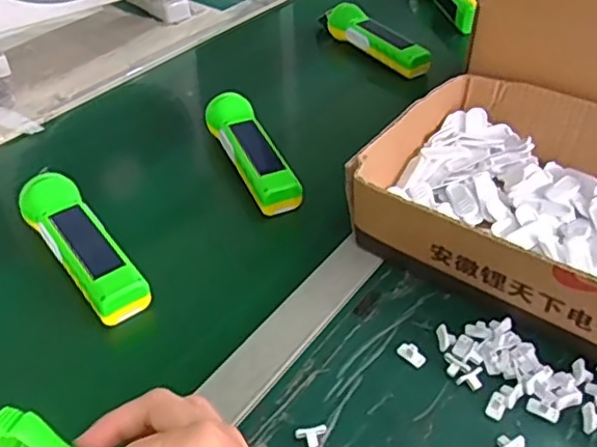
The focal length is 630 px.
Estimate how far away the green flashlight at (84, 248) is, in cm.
54.0
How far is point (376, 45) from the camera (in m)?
0.856
